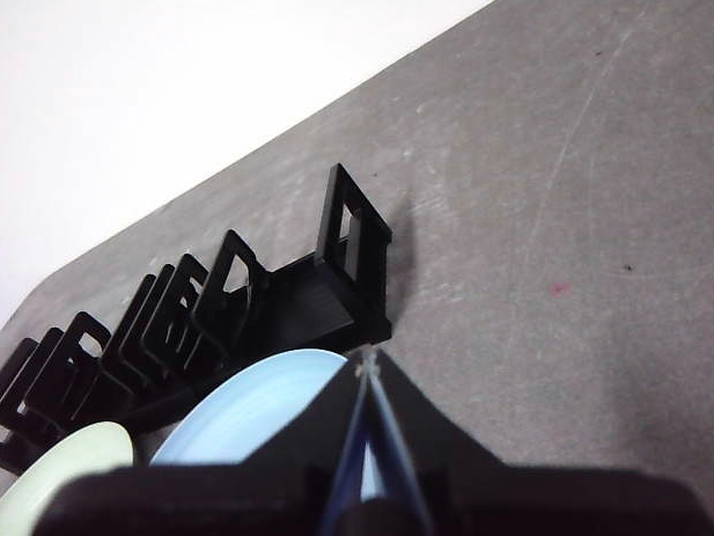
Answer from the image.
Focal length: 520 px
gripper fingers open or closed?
Closed, tips together
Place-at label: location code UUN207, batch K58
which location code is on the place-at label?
UUN207
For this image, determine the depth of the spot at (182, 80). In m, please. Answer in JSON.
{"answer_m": 0.780}
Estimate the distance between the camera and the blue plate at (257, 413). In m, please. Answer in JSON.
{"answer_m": 0.351}
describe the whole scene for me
A tilted view of a scuffed grey surface with a black slotted rack on the left and a plain white background beyond. A light blue plate and a pale cream-green plate are in front of the rack. The dark gripper fills the bottom of the frame, and the right side of the surface is mostly bare.
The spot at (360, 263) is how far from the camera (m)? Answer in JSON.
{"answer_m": 0.367}
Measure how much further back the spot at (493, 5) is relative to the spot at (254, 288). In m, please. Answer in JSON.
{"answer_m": 0.216}
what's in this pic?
A black slotted rack on a grey surface with a light blue plate and a pale cream-green plate near it, seen past a dark gripper.
